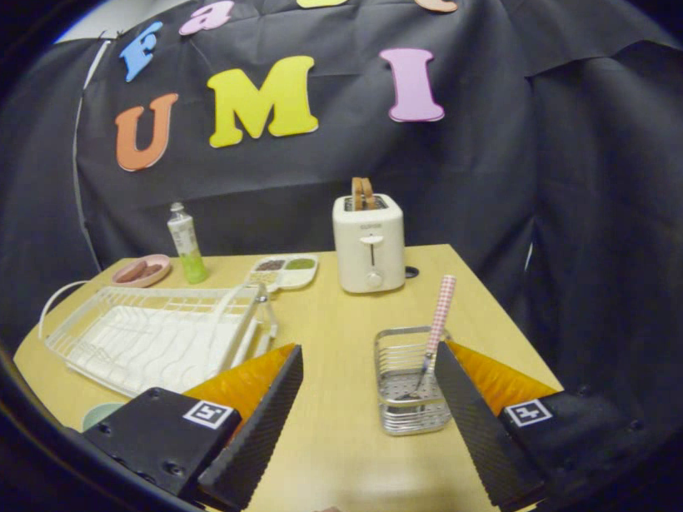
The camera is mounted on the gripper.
I'd like to know the width of the white toaster. Use centimeters. Return JSON.
Answer: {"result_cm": 11.9}
From this vantage point, how far off is the white toaster (centimeters)? Return JSON.
Answer: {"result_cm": 44.8}
Tell me which of the green-white bottle and the metal basket located at (417, 415) is more distant from the lens. Return JSON.
Answer: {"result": "green-white bottle"}
